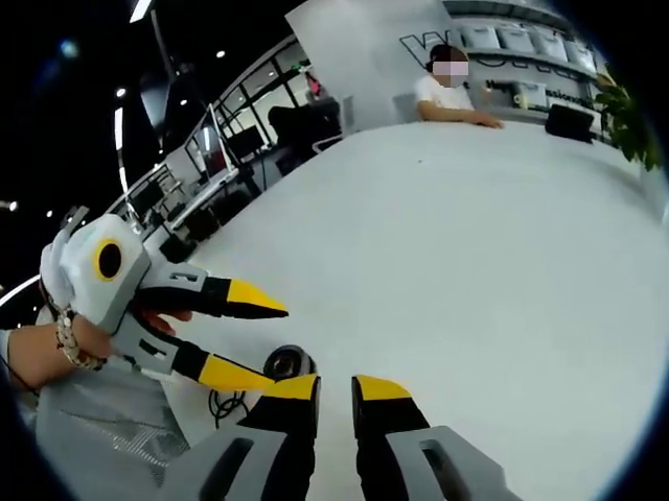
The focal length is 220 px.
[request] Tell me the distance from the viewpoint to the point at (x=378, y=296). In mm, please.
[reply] 201 mm from the camera.
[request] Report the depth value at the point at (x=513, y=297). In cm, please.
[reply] Somewhere near 14.1 cm.
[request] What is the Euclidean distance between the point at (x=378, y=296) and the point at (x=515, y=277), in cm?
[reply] approx 13.4 cm
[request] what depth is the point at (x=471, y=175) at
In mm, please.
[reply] It's 305 mm away.
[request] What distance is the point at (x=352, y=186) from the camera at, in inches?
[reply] Around 16.7 in.
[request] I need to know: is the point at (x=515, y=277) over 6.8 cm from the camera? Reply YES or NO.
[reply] YES
